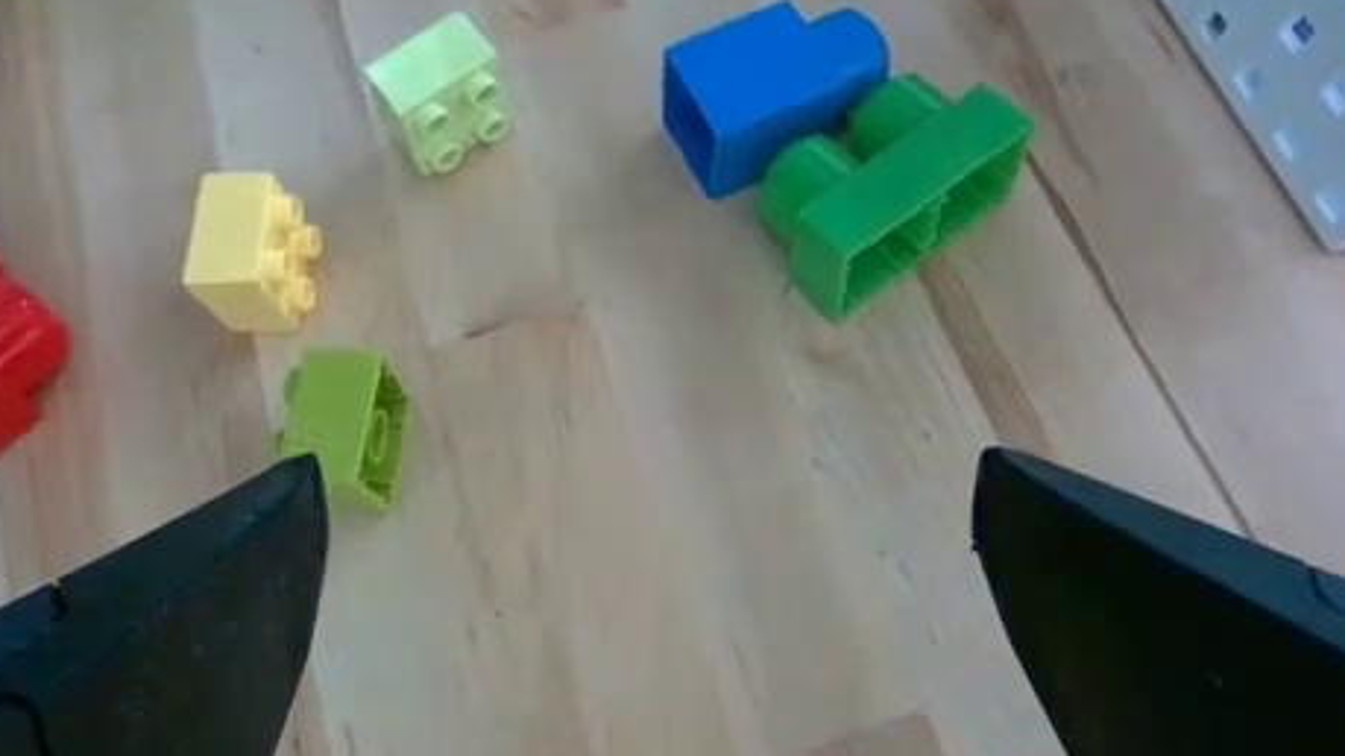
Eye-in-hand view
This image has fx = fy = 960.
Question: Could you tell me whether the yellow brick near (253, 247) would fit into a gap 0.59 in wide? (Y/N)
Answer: N

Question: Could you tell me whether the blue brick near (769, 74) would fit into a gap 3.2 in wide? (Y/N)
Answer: Y

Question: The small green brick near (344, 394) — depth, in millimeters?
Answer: 221 mm

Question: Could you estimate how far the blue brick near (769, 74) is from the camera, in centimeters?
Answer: 24.9 cm

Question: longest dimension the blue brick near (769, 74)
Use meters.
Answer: 0.061 m

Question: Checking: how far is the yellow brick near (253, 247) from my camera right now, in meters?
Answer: 0.239 m

